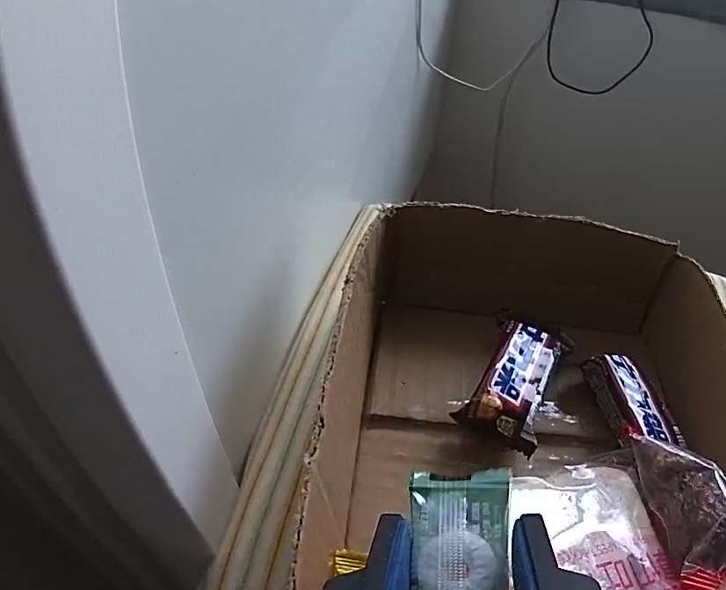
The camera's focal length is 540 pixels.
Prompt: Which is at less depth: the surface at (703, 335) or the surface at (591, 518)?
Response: The surface at (591, 518) is closer to the camera.

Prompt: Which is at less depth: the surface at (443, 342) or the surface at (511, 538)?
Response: The surface at (511, 538) is closer to the camera.

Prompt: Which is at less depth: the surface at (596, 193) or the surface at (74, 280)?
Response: The surface at (74, 280) is closer to the camera.

